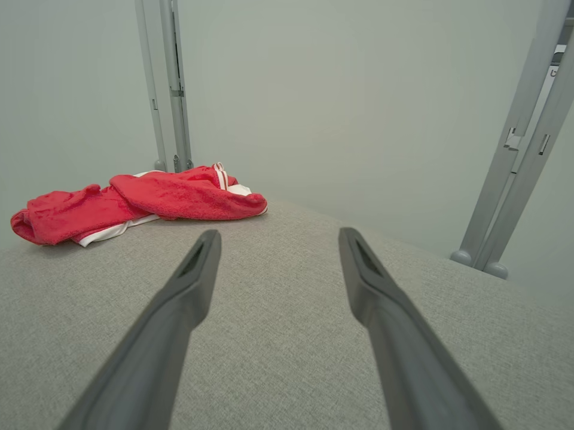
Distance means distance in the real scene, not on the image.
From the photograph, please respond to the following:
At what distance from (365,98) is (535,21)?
0.991 feet

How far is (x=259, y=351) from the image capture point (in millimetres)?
242

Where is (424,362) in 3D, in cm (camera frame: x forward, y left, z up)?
(6.3, -2.9, -3.1)

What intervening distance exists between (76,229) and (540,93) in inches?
28.89

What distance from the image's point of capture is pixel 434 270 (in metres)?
0.366

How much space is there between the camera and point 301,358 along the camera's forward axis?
0.779ft

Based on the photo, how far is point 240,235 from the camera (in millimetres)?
403

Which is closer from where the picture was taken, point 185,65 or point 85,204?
point 85,204

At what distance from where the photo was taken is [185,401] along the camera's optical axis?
0.673 feet

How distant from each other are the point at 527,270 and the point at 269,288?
0.565 metres

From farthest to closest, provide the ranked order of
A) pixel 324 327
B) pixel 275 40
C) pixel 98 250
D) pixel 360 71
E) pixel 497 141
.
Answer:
pixel 275 40 → pixel 360 71 → pixel 497 141 → pixel 98 250 → pixel 324 327

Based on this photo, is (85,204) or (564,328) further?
(85,204)

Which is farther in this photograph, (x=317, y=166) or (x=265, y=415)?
(x=317, y=166)

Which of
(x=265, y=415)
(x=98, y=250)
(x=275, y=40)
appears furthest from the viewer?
(x=275, y=40)

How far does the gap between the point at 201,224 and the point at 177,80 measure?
0.845m

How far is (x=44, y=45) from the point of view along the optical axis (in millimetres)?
719

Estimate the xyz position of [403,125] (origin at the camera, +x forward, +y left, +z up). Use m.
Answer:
(0.643, -0.248, 0.191)

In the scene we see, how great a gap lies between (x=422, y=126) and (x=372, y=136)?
0.355 feet

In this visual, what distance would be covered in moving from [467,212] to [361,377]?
0.523 m

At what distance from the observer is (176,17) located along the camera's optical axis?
94.6cm

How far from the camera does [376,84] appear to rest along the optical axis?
64.6 centimetres

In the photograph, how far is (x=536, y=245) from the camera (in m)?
0.570

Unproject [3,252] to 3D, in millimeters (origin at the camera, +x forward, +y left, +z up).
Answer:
(363, 379, -51)
